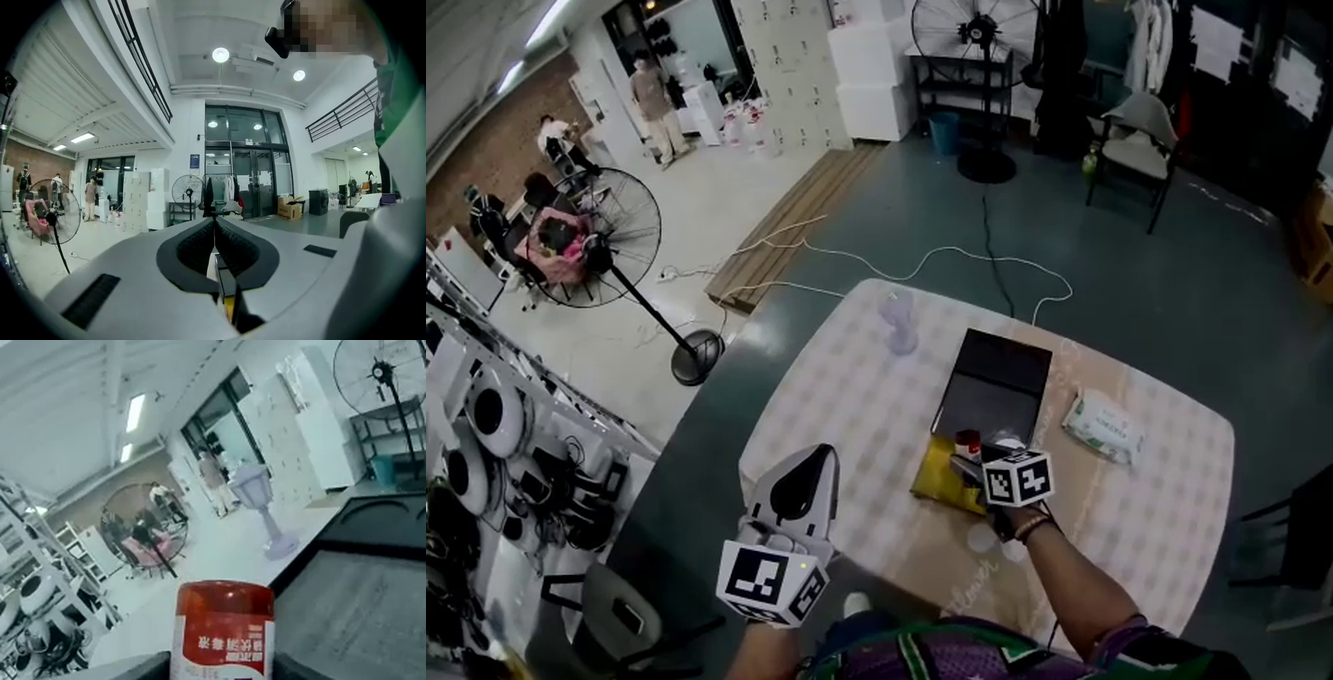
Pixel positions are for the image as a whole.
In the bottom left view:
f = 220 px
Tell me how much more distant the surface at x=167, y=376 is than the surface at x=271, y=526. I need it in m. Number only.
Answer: 3.29
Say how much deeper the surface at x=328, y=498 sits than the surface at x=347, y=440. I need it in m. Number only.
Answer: 0.51
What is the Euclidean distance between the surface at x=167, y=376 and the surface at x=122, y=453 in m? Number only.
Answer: 2.45
